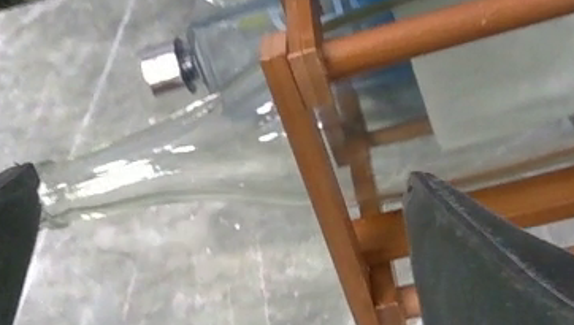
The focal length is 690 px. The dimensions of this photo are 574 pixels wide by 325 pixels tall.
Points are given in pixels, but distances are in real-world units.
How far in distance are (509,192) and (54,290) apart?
325 mm

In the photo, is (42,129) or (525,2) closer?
(525,2)

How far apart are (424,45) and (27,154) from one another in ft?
1.196

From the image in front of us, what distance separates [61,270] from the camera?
47.1cm

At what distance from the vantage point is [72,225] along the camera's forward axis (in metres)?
0.474

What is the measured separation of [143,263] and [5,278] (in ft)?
1.100

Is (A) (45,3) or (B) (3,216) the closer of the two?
(B) (3,216)

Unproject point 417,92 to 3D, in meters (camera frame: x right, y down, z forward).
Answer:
(0.047, -0.026, 0.249)

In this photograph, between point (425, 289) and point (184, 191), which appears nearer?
point (425, 289)

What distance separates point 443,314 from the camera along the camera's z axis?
0.125 m

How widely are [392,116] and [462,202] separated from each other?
0.437 ft

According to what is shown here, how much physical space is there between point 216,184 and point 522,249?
196 millimetres

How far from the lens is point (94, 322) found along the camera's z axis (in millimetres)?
460

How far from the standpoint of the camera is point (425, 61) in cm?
24.1

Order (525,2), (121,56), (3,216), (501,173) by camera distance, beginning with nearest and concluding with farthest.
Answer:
(3,216) < (525,2) < (501,173) < (121,56)

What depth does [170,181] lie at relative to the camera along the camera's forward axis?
0.289 meters

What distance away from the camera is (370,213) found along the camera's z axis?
0.270 metres

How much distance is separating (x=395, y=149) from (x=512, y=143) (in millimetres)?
44

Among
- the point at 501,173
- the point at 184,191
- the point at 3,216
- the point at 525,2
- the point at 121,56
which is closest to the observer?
the point at 3,216

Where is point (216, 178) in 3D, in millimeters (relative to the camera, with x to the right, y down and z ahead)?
(-30, 6, 286)

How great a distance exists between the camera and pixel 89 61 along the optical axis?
1.617 ft

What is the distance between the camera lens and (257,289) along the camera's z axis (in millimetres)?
441

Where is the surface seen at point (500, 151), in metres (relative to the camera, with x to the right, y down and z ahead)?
(0.080, -0.005, 0.266)
